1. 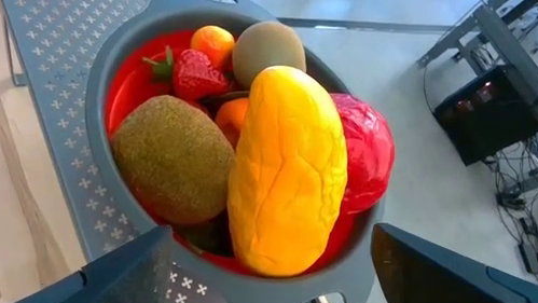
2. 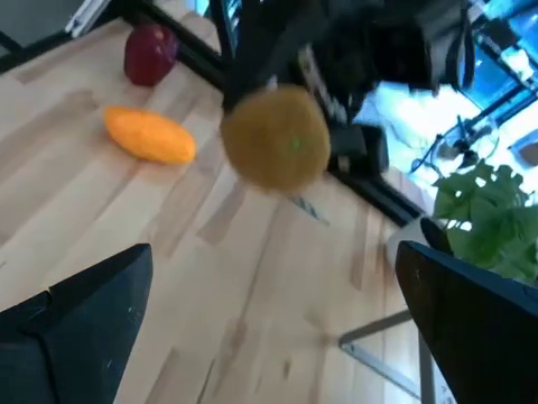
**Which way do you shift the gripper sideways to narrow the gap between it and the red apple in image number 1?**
Right

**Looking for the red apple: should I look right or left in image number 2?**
Left

